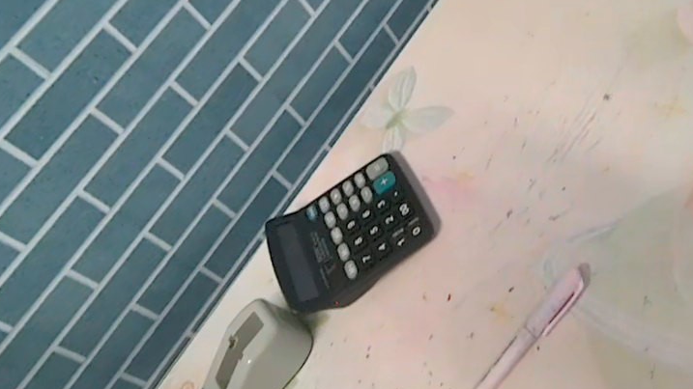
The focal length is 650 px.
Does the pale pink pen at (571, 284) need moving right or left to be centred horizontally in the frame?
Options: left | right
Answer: left
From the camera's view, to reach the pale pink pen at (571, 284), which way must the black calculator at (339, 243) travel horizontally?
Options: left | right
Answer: right
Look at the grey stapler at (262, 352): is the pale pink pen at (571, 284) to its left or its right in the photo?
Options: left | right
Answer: right
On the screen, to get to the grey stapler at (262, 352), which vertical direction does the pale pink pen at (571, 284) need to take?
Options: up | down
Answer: down
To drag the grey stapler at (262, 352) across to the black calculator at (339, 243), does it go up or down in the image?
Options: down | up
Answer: up
